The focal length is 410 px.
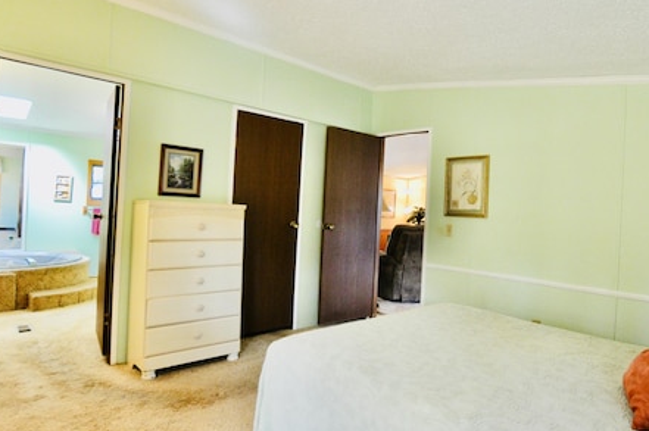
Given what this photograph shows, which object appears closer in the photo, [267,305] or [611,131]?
[611,131]

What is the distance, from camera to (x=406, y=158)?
23.9 ft

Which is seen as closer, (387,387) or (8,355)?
(387,387)

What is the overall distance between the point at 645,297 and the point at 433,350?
2038 mm

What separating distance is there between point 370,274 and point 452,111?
6.37 ft

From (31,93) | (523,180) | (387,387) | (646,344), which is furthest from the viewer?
(31,93)

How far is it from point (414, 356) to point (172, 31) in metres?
2.91

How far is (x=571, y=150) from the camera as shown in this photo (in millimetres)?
3065

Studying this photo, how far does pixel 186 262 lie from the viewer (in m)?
3.02

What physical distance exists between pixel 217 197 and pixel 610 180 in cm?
316

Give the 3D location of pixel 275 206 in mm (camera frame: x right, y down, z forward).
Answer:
(-422, -87, 3898)

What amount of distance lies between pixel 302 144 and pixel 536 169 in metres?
2.17

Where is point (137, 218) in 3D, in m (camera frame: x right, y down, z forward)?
(-1.28, 0.02, 3.07)

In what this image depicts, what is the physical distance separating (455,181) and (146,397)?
2960mm

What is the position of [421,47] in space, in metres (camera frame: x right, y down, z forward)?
(0.79, -1.34, 3.14)

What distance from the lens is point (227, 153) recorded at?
3587mm

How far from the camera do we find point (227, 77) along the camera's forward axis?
3.49 metres

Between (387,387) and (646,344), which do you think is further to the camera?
(646,344)

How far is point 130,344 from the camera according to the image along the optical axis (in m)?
3.13

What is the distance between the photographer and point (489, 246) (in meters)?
3.54

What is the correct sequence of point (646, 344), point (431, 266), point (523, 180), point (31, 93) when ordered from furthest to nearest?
point (31, 93) → point (431, 266) → point (523, 180) → point (646, 344)

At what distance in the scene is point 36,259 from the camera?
19.3ft

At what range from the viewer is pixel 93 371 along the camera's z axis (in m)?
3.03
